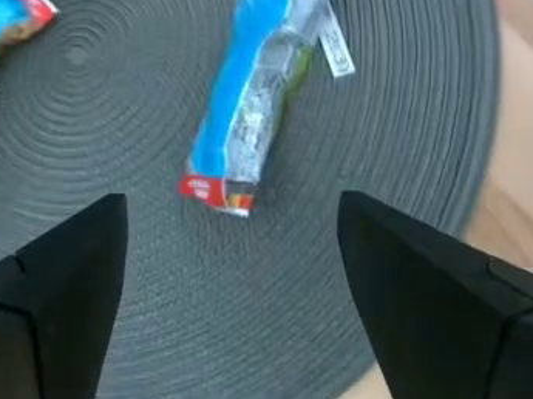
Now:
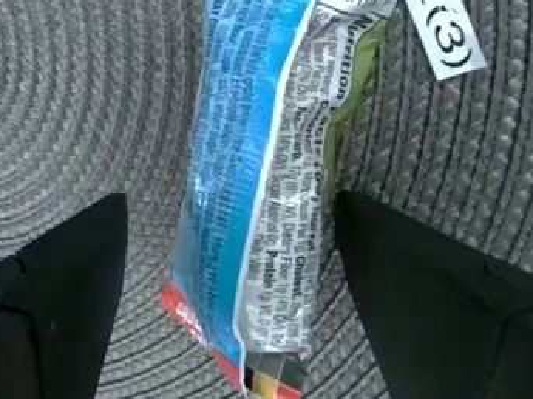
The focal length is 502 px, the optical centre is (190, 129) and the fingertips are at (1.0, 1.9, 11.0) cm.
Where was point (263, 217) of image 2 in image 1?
[246, 106]
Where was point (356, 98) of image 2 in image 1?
[296, 81]
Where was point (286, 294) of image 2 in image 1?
[250, 146]
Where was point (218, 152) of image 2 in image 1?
[230, 80]
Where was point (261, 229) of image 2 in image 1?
[244, 112]
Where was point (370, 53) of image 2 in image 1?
[302, 56]
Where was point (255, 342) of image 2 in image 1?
[232, 173]
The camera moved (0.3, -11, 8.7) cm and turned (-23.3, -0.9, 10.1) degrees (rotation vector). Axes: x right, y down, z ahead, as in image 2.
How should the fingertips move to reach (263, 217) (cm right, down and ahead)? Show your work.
Same point in image 1: (246, 106)
Lens distortion: small
With the camera's turn undone = (246, 106) rotated by (23.3, 0.9, -10.1) degrees = (236, -126)
Parallax in y = -126 − 217 = -343 px
Pixels from centre = -126 − 129 = -255 px
Depth = (focal length × move down − pixels from centre × move ahead) ÷ parallax = (502 × (-11) − (-255) × 8.7) ÷ (-343) = (-5522 − (-2218.5)) ÷ (-343) = -3303.5 ÷ (-343) = 9.6 cm
Right of the camera = (x − centre x) × depth ÷ focal length = (263 − 190) × 9.6 ÷ 502 = 1.4 cm
Down from the camera = (y − centre y) × depth ÷ focal length = (217 − 129) × 9.6 ÷ 502 = 1.7 cm
Offset = (right, down, depth) − fingertips = (1.4, 1.7, 9.6) − (1.0, 1.9, 11.0) = (0.4, -0.2, -1.4) cm
Between the fingers? yes
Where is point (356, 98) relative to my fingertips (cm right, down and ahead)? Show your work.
Same point in image 1: (296, 81)
Lens distortion: small
With the camera's turn undone = (296, 81) rotated by (23.3, 0.9, -10.1) degrees = (289, -169)
Parallax in y = -169 − 98 = -267 px
Pixels from centre = -169 − 129 = -298 px
Depth = (focal length × move down − pixels from centre × move ahead) ÷ parallax = (502 × (-11) − (-298) × 8.7) ÷ (-267) = (-5522 − (-2592.6)) ÷ (-267) = -2929.4 ÷ (-267) = 11.0 cm
Right of the camera = (x − centre x) × depth ÷ focal length = (356 − 190) × 11.0 ÷ 502 = 3.6 cm
Down from the camera = (y − centre y) × depth ÷ focal length = (98 − 129) × 11.0 ÷ 502 = -0.7 cm
Offset = (right, down, depth) − fingertips = (3.6, -0.7, 11.0) − (1.0, 1.9, 11.0) = (2.6, -2.6, 0.0) cm
Between the fingers? no
